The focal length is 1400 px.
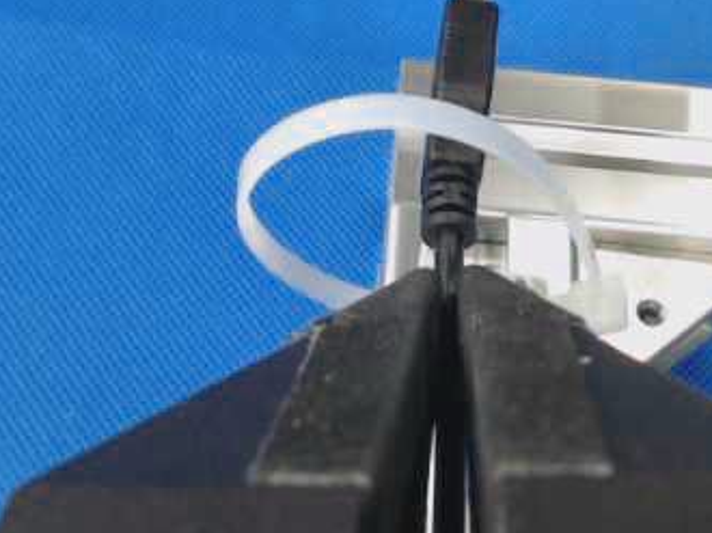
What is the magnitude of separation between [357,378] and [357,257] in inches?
5.02

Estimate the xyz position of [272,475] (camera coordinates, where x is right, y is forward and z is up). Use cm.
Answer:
(-0.5, 9.4, -1.4)

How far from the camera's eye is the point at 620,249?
21.9cm

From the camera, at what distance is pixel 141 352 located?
230mm

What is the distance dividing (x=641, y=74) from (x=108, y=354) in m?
0.11

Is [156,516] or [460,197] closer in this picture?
[156,516]

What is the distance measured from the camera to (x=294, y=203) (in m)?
0.25

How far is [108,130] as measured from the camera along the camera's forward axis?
25.1 cm

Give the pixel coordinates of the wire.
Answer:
(458, 121)

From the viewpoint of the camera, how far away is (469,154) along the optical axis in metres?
0.16

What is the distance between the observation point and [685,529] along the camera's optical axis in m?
0.08

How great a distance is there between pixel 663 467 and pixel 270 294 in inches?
5.81

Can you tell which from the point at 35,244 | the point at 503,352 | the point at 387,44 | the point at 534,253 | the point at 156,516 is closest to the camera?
the point at 156,516

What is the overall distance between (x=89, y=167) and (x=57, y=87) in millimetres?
18

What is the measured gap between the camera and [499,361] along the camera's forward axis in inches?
4.59

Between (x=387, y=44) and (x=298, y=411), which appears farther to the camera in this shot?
(x=387, y=44)

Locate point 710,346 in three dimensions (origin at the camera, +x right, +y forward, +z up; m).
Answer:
(0.061, 0.238, -0.014)

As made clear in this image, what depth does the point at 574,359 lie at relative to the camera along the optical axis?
0.375 ft
